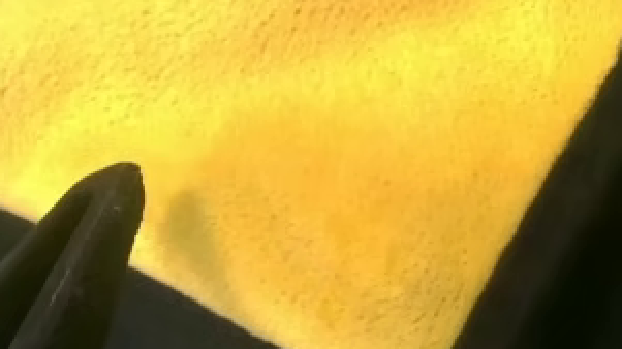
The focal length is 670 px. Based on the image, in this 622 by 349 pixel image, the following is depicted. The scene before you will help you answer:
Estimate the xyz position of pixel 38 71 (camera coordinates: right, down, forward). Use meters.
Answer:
(-0.067, -0.025, 0.169)

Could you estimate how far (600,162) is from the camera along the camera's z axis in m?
0.12

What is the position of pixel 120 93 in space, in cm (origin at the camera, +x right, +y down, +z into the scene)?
(-4.5, -1.9, 16.1)

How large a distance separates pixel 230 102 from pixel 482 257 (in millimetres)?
64

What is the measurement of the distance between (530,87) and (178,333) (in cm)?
9.7

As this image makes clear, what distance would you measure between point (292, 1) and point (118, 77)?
0.05m

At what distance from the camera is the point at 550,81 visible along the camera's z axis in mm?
125

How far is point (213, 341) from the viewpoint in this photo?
0.16 m

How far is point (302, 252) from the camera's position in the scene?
14.2cm

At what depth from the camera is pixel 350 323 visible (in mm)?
137

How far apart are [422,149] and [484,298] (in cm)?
3.2

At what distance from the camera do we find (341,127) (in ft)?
0.46

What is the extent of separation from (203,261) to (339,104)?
47 millimetres

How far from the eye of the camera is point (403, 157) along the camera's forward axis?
0.14 meters

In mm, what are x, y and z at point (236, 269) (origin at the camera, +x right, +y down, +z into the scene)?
(-16, 21, 148)

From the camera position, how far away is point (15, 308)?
9.1 centimetres

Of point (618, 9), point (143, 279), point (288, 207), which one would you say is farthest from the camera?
point (143, 279)

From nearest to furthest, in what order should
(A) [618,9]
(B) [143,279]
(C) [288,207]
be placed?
(A) [618,9], (C) [288,207], (B) [143,279]

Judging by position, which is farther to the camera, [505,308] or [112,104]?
[112,104]

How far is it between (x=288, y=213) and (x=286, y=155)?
1.2 centimetres

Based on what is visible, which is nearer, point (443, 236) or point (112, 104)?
point (443, 236)

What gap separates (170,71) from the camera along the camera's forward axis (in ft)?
0.51

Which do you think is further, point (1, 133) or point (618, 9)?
point (1, 133)
